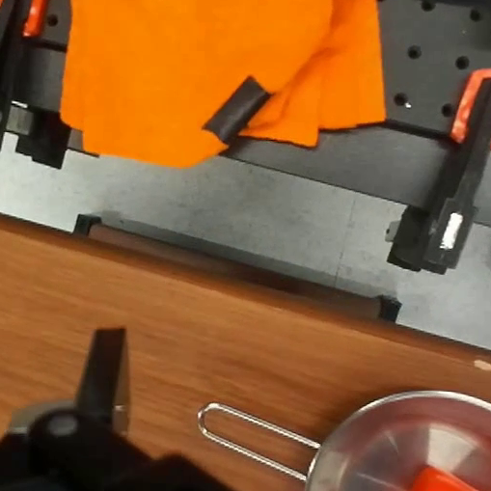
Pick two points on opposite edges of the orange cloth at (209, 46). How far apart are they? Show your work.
Physical size ≈ 17.0 cm
Opposite edges: (68, 46), (379, 46)
Apparent size = 379 - 68 = 311 px
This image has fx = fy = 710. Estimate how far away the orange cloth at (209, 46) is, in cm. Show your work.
Depth = focal length × physical size / apparent size = 710 × 17.0 / 311 = 38.8 cm
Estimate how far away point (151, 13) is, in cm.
37.9
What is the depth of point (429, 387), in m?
0.40
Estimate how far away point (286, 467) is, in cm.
40.0
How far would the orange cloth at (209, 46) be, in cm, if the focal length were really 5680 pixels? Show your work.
Depth = focal length × physical size / apparent size = 5680 × 17.0 / 311 = 310.5 cm
